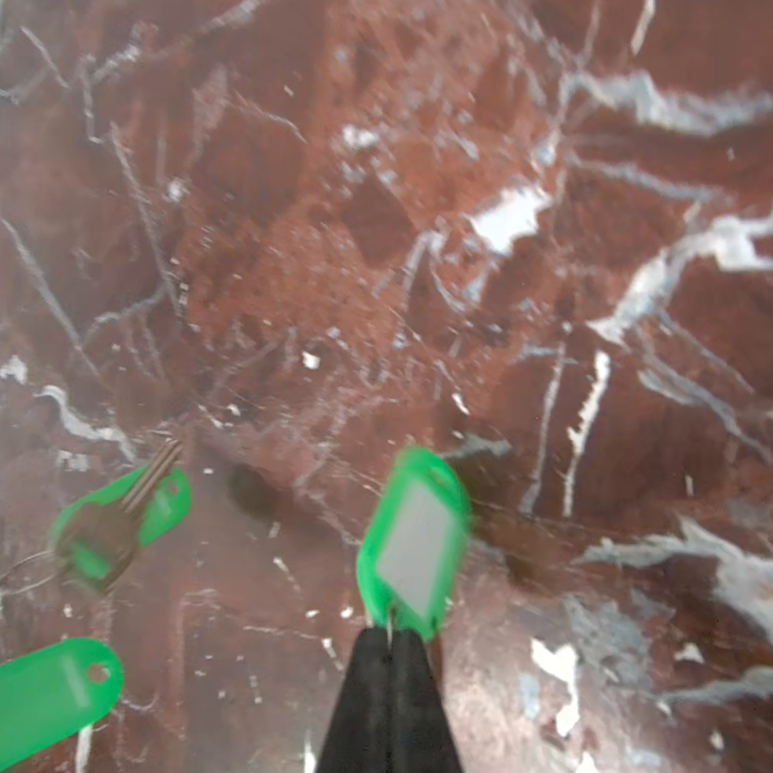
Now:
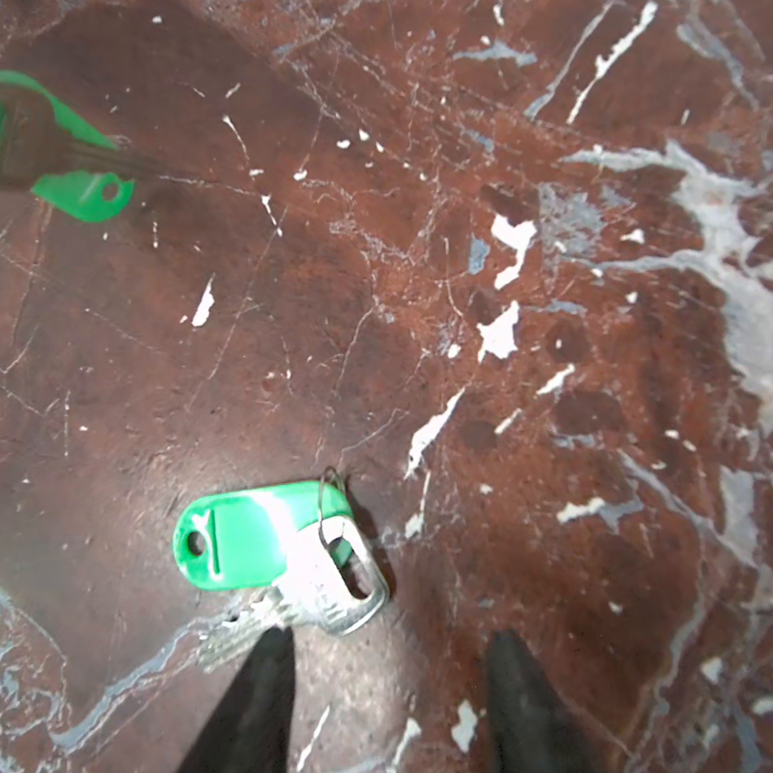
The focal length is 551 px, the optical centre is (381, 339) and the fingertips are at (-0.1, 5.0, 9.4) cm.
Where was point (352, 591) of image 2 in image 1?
out of view
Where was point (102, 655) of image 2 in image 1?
out of view
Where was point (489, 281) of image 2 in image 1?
[551, 726]
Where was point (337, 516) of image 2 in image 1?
out of view
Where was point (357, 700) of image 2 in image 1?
out of view
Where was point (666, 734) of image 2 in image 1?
out of view
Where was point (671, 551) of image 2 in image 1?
out of view
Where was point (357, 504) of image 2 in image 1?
out of view
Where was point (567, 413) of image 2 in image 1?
out of view
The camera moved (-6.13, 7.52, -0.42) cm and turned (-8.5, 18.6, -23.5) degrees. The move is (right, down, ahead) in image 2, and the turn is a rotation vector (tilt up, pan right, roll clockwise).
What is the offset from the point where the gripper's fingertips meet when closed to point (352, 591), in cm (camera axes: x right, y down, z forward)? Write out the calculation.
Match in image 1: out of view, so can't triangulate
Estimated depth ≈ 13.0 cm
Right of the camera ≈ -0.7 cm
Down from the camera ≈ 5.5 cm
From the fingertips = (right, down, depth) − fingertips = (-0.7, 5.5, 13.0) − (-0.1, 5.0, 9.4) = (-0.6, 0.5, 3.6) cm
If I closed now, would that point be between the fingertips? no
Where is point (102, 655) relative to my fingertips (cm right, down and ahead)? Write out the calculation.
Match in image 1: out of view, so can't triangulate
Estimated depth ≈ 14.6 cm
Right of the camera ≈ -7.4 cm
Down from the camera ≈ 7.8 cm
From the fingertips = (right, down, depth) − fingertips = (-7.4, 7.8, 14.6) − (-0.1, 5.0, 9.4) = (-7.3, 2.8, 5.2) cm
If I closed now, would that point be between the fingertips? no
